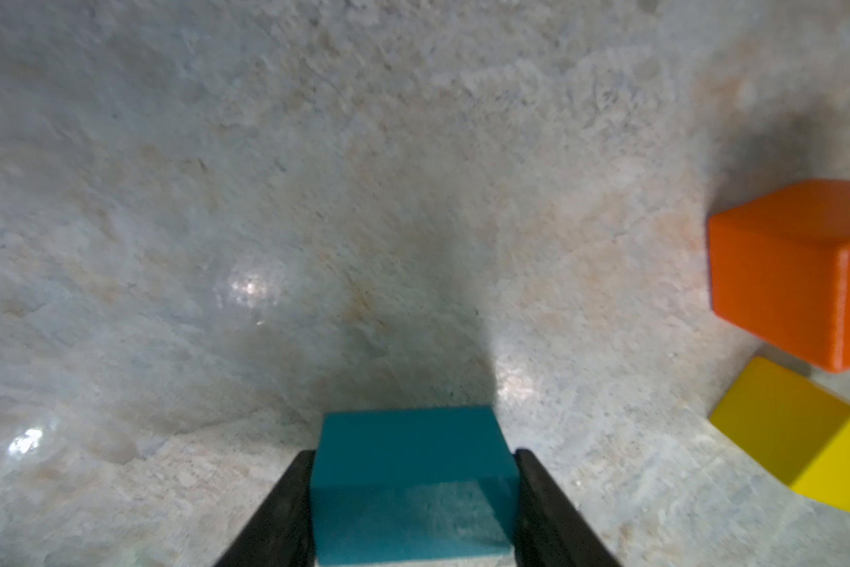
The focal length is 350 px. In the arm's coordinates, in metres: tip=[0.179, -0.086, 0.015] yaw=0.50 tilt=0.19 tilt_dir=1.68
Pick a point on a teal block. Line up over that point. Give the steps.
Teal block: pixel (414, 480)
Where the gripper would land: (413, 465)
Error right in the image ≈ 0.000 m
Error up in the image ≈ 0.012 m (as if seen from straight overhead; perspective puts the point's pixel below the landing spot)
Image right, in the arm's axes = (cos(yaw), sin(yaw)) = (cos(0.50), sin(0.50)) = (0.878, 0.479)
Image up, in the arm's axes = (-sin(yaw), cos(yaw)) = (-0.479, 0.878)
Move = error right × image right + error up × image up = 0.000 × (0.878, 0.479) + 0.012 × (-0.479, 0.878) = (-0.006, 0.011) m
Goal = tip + move = (0.179, -0.086) + (-0.006, 0.011) = (0.173, -0.075) m
Distance to move = √((-0.006)² + 0.011²) = 0.013 m
Already lined up (within 0.02 m)? 0.013 < 0.02, so yes
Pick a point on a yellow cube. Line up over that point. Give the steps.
Yellow cube: pixel (772, 397)
Where the gripper would land: (413, 465)
Error right in the image ≈ 0.103 m
Error up in the image ≈ 0.015 m
Image right, in the arm's axes = (cos(yaw), sin(yaw)) = (cos(0.50), sin(0.50)) = (0.878, 0.479)
Image up, in the arm's axes = (-sin(yaw), cos(yaw)) = (-0.479, 0.878)
Move = error right × image right + error up × image up = 0.103 × (0.878, 0.479) + 0.015 × (-0.479, 0.878) = (0.083, 0.063) m
Goal = tip + move = (0.179, -0.086) + (0.083, 0.063) = (0.262, -0.023) m
Distance to move = √(0.083² + 0.063²) = 0.104 m
Already lined up (within 0.02 m)? 0.104 ≥ 0.02, so no
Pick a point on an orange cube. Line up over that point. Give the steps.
Orange cube: pixel (810, 252)
Where the gripper would land: (413, 465)
Error right in the image ≈ 0.081 m
Error up in the image ≈ 0.058 m
Image right, in the arm's axes = (cos(yaw), sin(yaw)) = (cos(0.50), sin(0.50)) = (0.878, 0.479)
Image up, in the arm's axes = (-sin(yaw), cos(yaw)) = (-0.479, 0.878)
Move = error right × image right + error up × image up = 0.081 × (0.878, 0.479) + 0.058 × (-0.479, 0.878) = (0.043, 0.090) m
Goal = tip + move = (0.179, -0.086) + (0.043, 0.090) = (0.222, 0.004) m
Distance to move = √(0.043² + 0.090²) = 0.100 m
Already lined up (within 0.02 m)? 0.100 ≥ 0.02, so no
